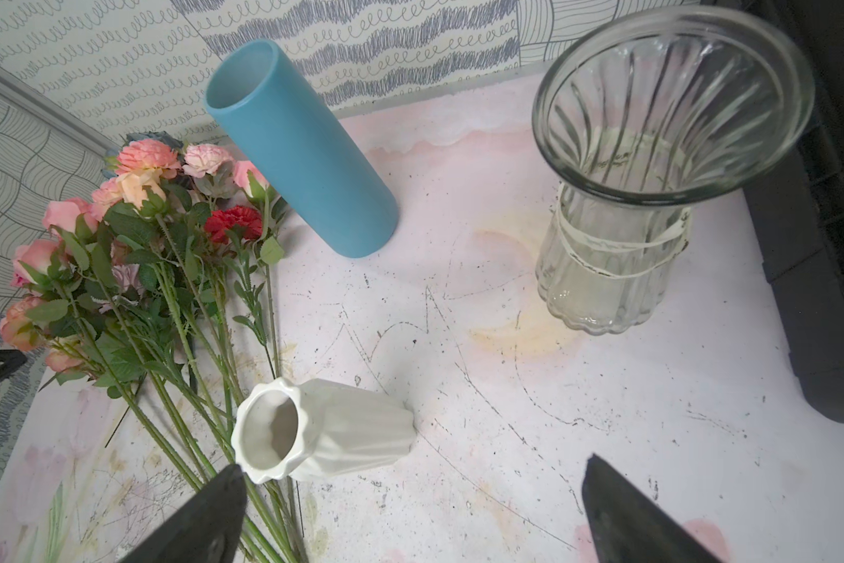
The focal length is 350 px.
1. what is distance of the tall blue vase at (265, 105) to the camera
A) 0.123 m
B) 0.528 m
C) 0.255 m
D) 0.059 m
C) 0.255 m
2. How wide must the gripper open to fit around the tall blue vase at (265, 105)?
A) 0.172 m
B) 0.079 m
B) 0.079 m
3. What's the depth to the white ribbed vase at (317, 430)?
A) 0.194 m
B) 0.345 m
C) 0.614 m
D) 1.091 m
A) 0.194 m
